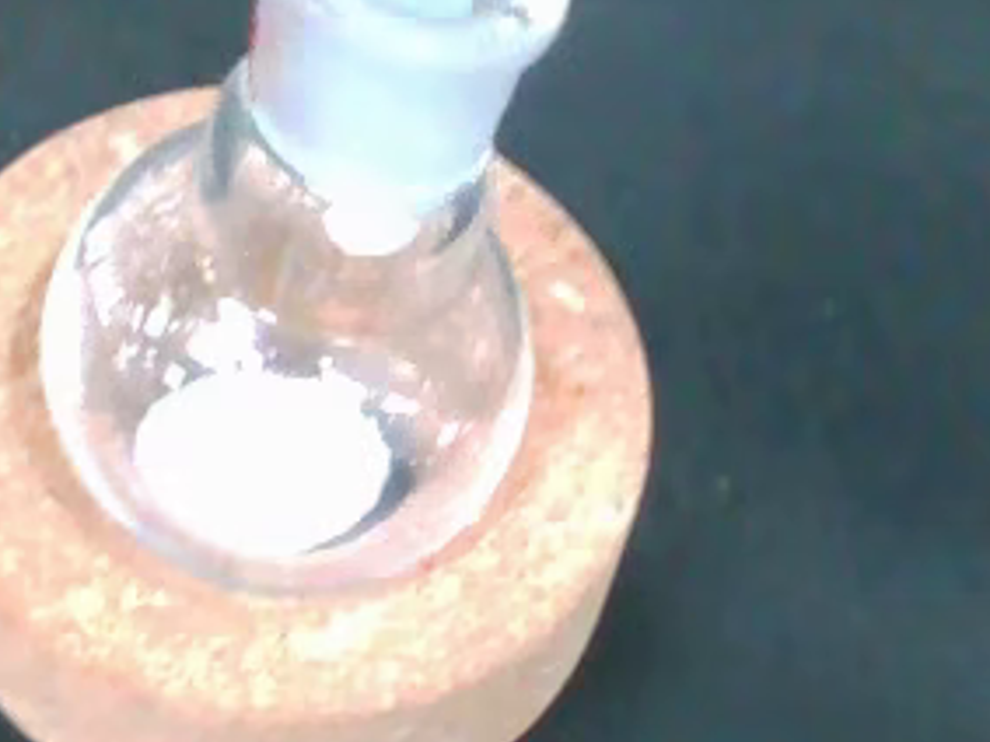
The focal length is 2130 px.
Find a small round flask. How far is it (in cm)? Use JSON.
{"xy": [285, 351], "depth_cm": 21.1}
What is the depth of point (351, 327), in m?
0.21
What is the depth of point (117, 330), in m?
0.21
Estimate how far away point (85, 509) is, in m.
0.21
